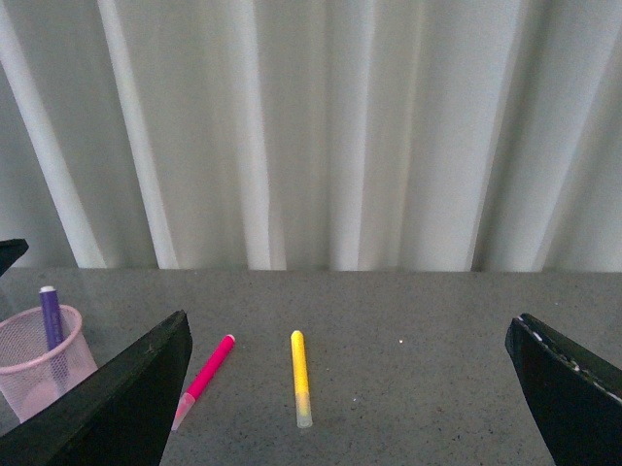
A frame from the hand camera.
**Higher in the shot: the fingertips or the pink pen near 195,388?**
the fingertips

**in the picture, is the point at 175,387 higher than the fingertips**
no

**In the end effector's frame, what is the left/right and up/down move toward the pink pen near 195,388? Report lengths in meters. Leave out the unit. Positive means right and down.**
-0.136, 0.288

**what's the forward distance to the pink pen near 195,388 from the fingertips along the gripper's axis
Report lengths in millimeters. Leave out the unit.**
208

